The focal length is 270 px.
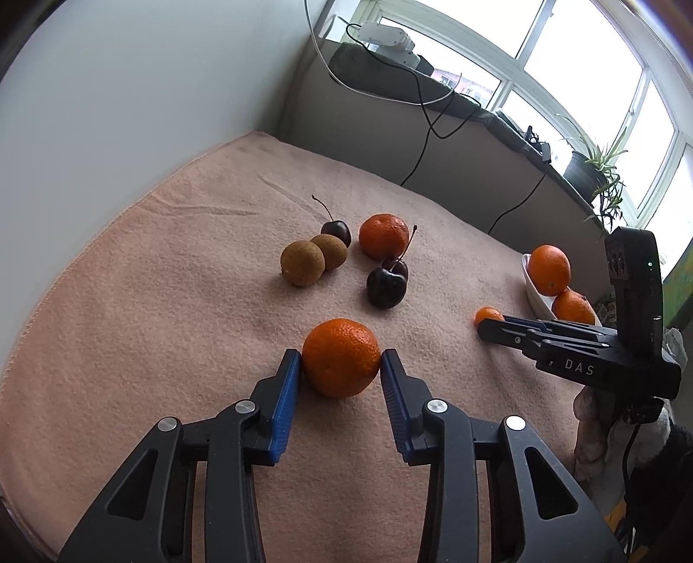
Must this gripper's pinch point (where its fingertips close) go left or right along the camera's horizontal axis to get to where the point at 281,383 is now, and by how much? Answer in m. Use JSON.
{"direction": "left", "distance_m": 0.021}

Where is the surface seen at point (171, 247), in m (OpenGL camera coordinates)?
(-0.106, 0.025, -0.141)

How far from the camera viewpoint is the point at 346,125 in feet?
1.400

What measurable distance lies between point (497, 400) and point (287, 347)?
0.148 meters

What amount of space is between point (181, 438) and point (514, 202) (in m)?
0.644

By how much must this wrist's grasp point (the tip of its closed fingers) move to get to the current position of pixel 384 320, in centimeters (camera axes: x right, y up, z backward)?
(2.8, 1.4, -4.0)

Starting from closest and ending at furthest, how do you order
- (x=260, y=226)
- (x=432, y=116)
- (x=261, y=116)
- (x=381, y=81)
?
(x=260, y=226) < (x=261, y=116) < (x=381, y=81) < (x=432, y=116)

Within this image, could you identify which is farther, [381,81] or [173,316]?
[381,81]

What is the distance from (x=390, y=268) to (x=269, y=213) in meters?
0.106

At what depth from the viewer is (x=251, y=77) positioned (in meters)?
0.225

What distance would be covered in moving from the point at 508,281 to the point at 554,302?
7.3cm

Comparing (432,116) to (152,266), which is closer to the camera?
(152,266)

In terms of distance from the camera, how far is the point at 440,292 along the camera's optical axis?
221 mm

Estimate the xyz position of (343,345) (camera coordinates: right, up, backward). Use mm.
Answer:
(1, -23, -107)

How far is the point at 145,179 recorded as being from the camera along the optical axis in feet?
0.476

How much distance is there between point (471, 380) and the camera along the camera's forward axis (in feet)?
0.518

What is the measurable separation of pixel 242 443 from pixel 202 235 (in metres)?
0.142

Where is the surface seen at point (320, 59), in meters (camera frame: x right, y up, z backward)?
(-0.037, 0.407, -0.344)

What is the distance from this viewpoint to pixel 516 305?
266mm

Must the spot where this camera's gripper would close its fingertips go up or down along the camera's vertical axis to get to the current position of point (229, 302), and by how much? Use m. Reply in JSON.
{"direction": "up", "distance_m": 0.027}

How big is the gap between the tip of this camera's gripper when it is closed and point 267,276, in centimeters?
6.8

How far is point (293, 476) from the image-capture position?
0.087 metres

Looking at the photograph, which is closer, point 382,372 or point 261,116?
point 382,372

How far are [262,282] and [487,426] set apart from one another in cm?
13.6

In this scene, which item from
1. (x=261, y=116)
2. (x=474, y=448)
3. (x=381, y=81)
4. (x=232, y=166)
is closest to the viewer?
(x=474, y=448)

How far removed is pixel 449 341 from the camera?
0.176 meters

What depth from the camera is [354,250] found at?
0.697 feet
